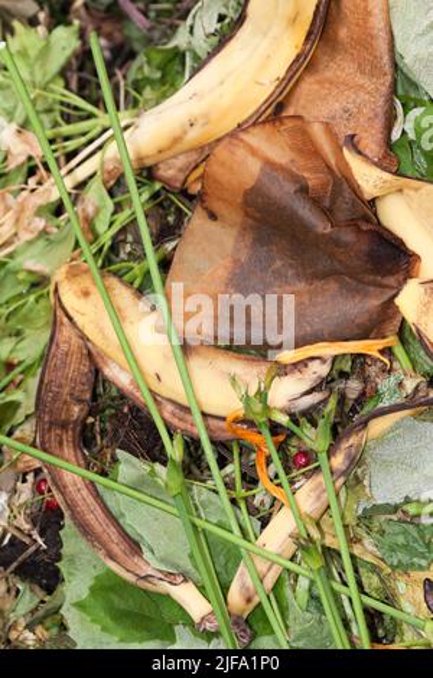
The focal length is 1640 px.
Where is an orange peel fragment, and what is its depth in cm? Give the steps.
Pixel: (339, 349)
Edges: (276, 358), (397, 344)
Span in pixels = √((397 − 276)² + (358 − 344)²) = 122 px
Actual span ≈ 5.5 cm
Distance from the camera = focal length × actual span / span in pixels = 1640 × 5.5 / 122 = 73.9 cm
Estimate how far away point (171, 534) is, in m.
0.755
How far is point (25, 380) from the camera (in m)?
0.805
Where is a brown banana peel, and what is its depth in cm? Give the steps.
Pixel: (85, 495)
Edges: (57, 302), (201, 628)
Span in pixels = √((201 − 57)² + (628 − 302)²) = 356 px
Actual span ≈ 16.8 cm
Distance from the camera = focal length × actual span / span in pixels = 1640 × 16.8 / 356 = 77.4 cm
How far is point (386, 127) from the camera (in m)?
0.751
